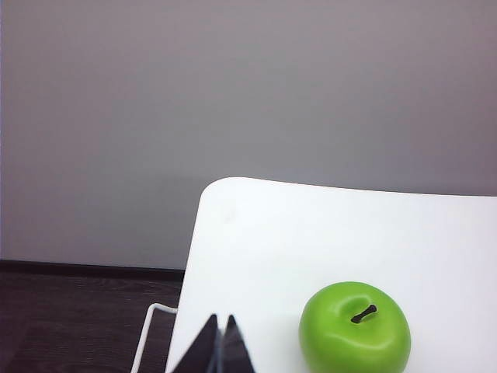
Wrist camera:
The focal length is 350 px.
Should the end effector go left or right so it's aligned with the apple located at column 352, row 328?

Right for the apple located at column 352, row 328.

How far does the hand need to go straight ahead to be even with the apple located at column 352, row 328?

That'd be 10.4 cm.

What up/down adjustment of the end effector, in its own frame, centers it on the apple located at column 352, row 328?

It's 12.6 cm down.

